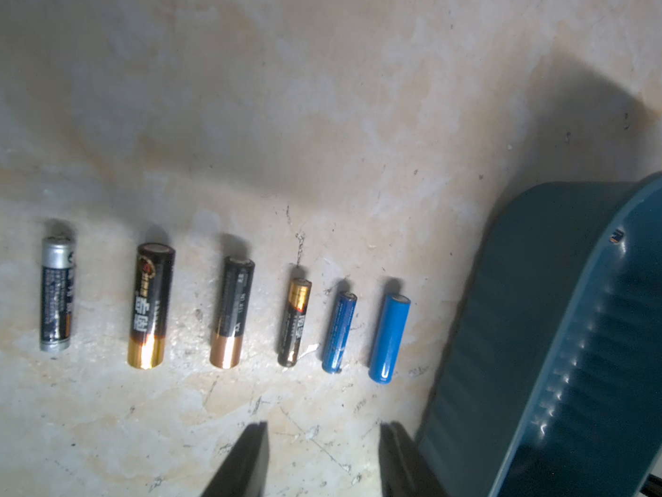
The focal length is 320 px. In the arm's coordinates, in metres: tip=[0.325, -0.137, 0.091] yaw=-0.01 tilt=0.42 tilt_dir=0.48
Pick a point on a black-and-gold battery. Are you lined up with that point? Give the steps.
Black-and-gold battery: pixel (156, 256)
Spot straight below the gripper: (282, 329)
Error right in the image ~ -0.048 m
Error up in the image ~ 0.043 m
Image right, in the arm's axes = (cos(yaw), sin(yaw)) = (cos(-0.01), sin(-0.01)) = (1.000, -0.010)
Image up, in the arm's axes = (-sin(yaw), cos(yaw)) = (0.010, 1.000)
Move = error right * image right + error up * image up = -0.048 * (1.000, -0.010) + 0.043 * (0.010, 1.000) = (-0.048, 0.043) m
Target = tip + move = (0.325, -0.137) + (-0.048, 0.043) = (0.277, -0.094) m
Length of the move = sqrt((-0.048)**2 + 0.043**2) = 0.064 m
Lined up (within 0.02 m)? 0.064 >= 0.02, so no
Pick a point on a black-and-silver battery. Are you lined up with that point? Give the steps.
Black-and-silver battery: pixel (58, 248)
Spot straight below the gripper: (282, 329)
Error right in the image ~ -0.080 m
Error up in the image ~ 0.047 m
Image right, in the arm's axes = (cos(yaw), sin(yaw)) = (cos(-0.01), sin(-0.01)) = (1.000, -0.010)
Image up, in the arm's axes = (-sin(yaw), cos(yaw)) = (0.010, 1.000)
Move = error right * image right + error up * image up = -0.080 * (1.000, -0.010) + 0.047 * (0.010, 1.000) = (-0.080, 0.048) m
Target = tip + move = (0.325, -0.137) + (-0.080, 0.048) = (0.245, -0.089) m
Length of the move = sqrt((-0.080)**2 + 0.048**2) = 0.093 m
Lined up (within 0.02 m)? 0.093 >= 0.02, so no
